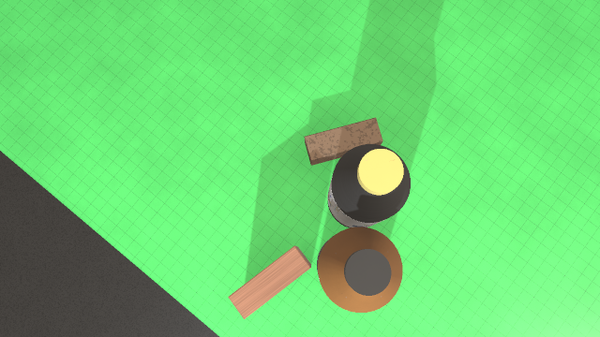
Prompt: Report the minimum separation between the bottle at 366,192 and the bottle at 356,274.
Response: about 0.004 metres

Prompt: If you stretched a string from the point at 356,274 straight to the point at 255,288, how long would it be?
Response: about 0.116 metres

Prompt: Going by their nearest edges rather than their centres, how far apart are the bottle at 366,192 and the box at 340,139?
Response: about 0.016 metres

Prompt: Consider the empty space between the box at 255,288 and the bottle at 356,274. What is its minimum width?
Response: about 0.005 metres

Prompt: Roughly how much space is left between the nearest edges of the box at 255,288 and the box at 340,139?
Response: about 0.085 metres

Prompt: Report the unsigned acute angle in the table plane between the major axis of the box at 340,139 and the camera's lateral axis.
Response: about 15 deg

